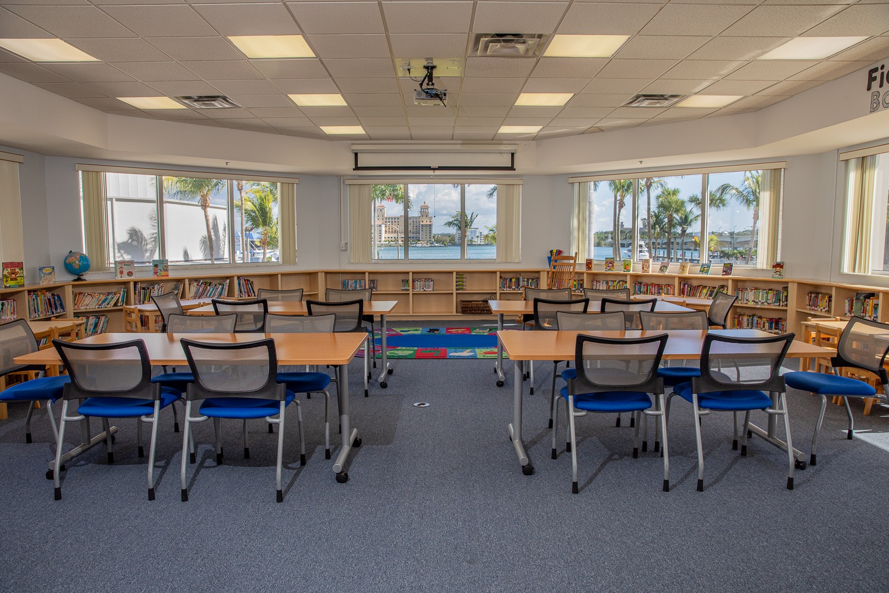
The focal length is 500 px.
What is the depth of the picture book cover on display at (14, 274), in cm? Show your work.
Endpoints: (13, 261), (13, 287)
Physical size: about 32.9 cm
Size in the image = 287 - 261 = 26 px
Depth = focal length * physical size / size in the image = 500 * 32.9 / 26 = 632.7 cm
